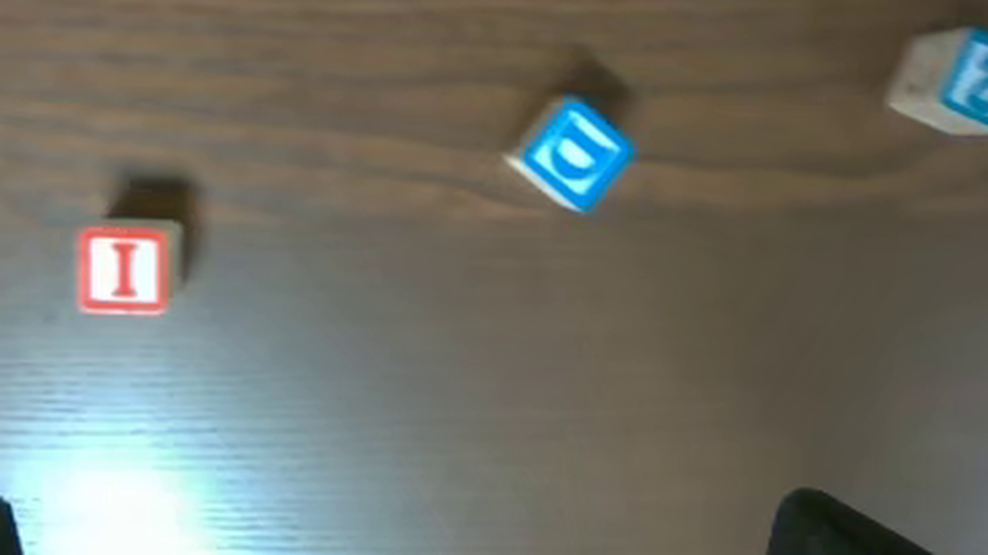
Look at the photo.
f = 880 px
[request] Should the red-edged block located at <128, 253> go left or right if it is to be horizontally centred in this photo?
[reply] right
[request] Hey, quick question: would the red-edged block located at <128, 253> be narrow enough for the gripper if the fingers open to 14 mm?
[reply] no
